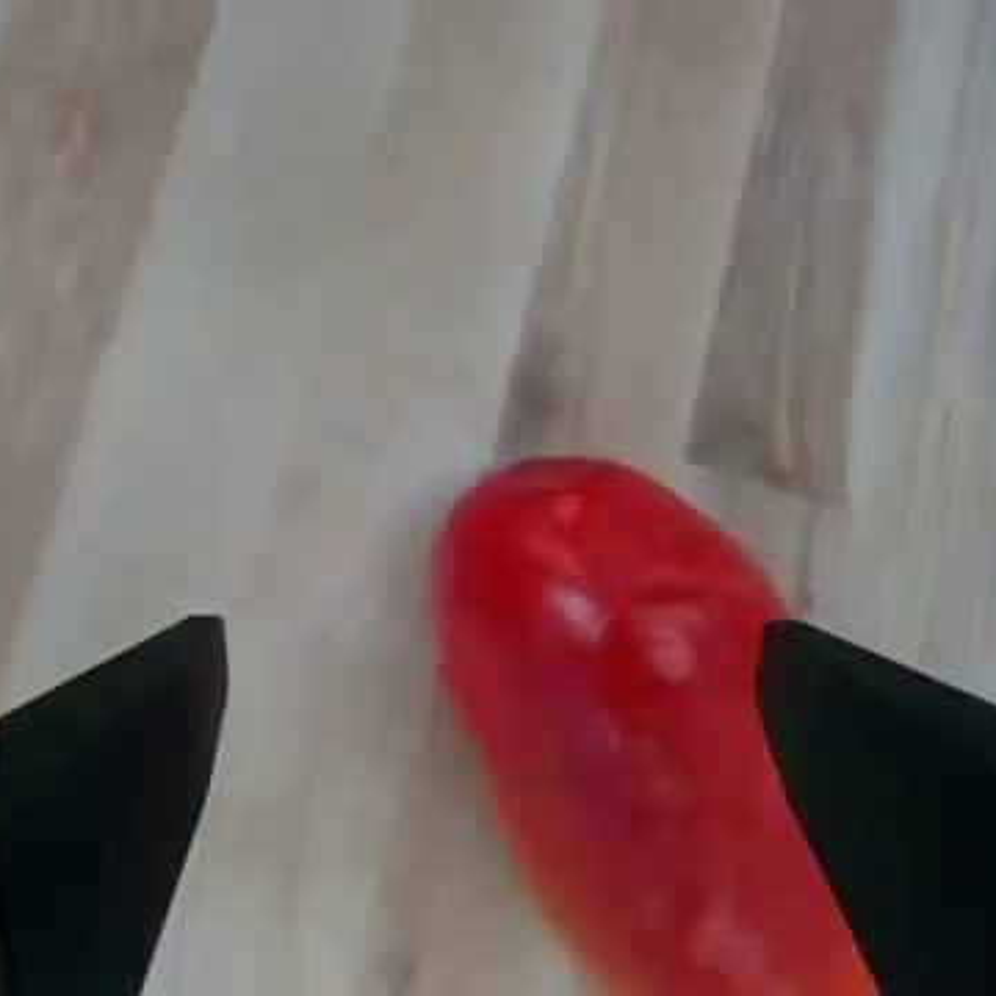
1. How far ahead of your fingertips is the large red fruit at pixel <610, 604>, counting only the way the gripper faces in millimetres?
about 36 millimeters
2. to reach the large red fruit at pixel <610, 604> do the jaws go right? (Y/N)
Y
